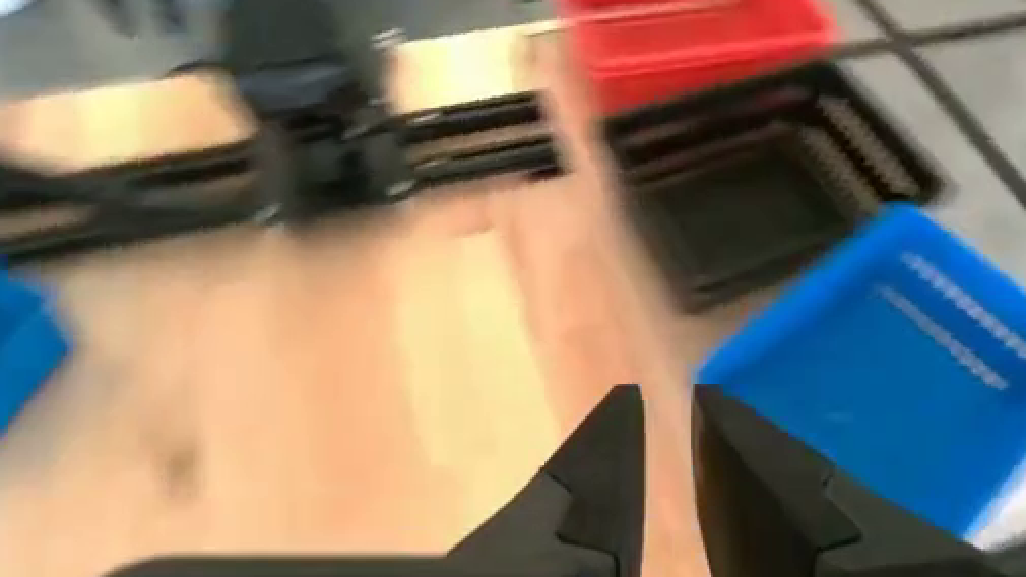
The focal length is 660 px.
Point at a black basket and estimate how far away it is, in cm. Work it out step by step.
Position in the image: (762, 161)
Opposite edges: (635, 221), (889, 123)
Size in pixels = √((889 − 635)² + (221 − 123)²) = 272 px
Actual size ≈ 16.7 cm
Distance from the camera = focal length × actual size ÷ size in pixels = 660 × 16.7 ÷ 272 = 40.5 cm
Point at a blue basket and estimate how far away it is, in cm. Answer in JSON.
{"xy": [907, 362], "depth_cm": 34.7}
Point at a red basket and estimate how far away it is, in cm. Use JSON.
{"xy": [689, 17], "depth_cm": 48.0}
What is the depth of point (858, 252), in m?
0.330
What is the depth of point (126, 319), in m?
0.499
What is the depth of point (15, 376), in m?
0.435
